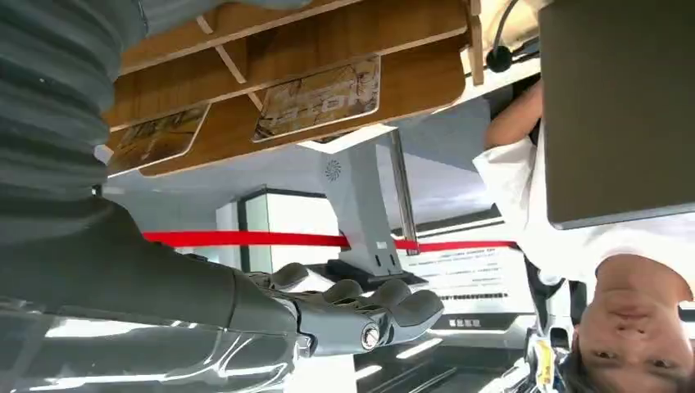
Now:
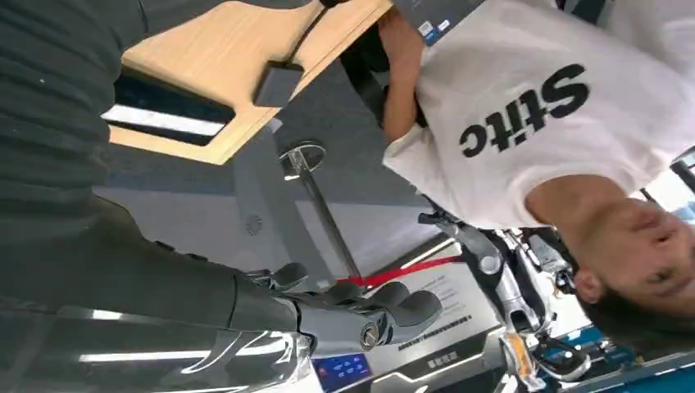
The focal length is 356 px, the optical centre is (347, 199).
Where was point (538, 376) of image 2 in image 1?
[553, 387]
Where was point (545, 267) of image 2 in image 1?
hidden
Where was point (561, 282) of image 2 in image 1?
hidden
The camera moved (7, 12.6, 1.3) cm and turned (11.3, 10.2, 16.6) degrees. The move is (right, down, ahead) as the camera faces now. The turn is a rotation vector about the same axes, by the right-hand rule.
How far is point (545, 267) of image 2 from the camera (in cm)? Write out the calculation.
In image 1: hidden, so can't triangulate
Depth by eye ≈ 376.0 cm
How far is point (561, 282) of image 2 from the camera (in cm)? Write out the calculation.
In image 1: hidden, so can't triangulate
Depth by eye ≈ 381.0 cm
